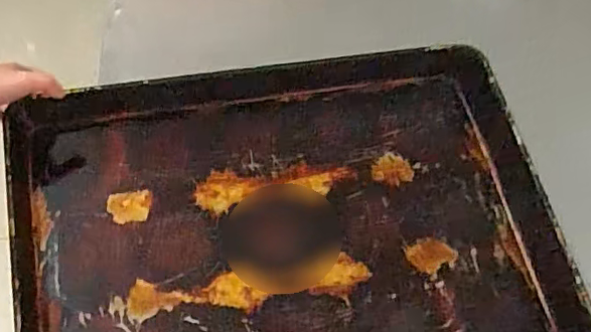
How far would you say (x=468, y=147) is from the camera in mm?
773

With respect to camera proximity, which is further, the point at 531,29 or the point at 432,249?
the point at 531,29

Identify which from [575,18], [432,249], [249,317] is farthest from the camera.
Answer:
[575,18]

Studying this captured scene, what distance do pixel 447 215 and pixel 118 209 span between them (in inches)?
15.50

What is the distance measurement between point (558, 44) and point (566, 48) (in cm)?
1.4

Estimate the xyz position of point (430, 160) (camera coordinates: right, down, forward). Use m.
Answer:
(0.161, -0.004, 0.751)

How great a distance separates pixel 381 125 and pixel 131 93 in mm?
318

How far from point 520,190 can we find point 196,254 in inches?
15.99

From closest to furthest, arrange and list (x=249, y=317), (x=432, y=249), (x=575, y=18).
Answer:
(x=249, y=317)
(x=432, y=249)
(x=575, y=18)

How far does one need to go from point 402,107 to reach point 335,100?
8.6 centimetres

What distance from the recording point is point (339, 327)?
633 millimetres

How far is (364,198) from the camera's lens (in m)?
0.705

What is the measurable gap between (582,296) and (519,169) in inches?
6.55

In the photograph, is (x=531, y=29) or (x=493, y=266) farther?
(x=531, y=29)

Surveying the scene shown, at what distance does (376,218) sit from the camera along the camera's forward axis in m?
0.699

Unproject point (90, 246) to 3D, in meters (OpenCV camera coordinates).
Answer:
(-0.239, 0.094, 0.619)

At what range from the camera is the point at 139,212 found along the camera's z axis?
641 mm

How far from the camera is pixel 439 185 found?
29.10 inches

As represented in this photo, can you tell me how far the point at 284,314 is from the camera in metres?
0.631

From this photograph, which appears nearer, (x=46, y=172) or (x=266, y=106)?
(x=46, y=172)

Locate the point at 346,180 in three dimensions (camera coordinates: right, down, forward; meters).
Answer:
(0.059, 0.020, 0.720)

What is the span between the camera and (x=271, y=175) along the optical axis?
27.39 inches

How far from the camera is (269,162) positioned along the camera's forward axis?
0.707 m
